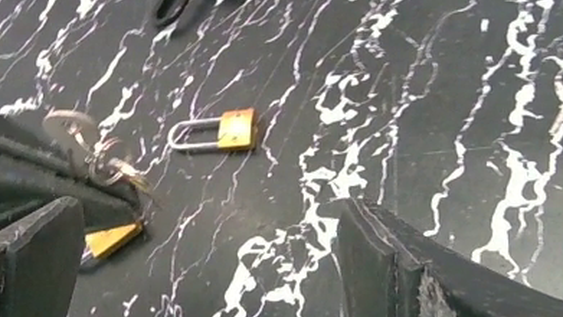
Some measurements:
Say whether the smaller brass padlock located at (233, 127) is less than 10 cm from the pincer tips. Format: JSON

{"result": false}

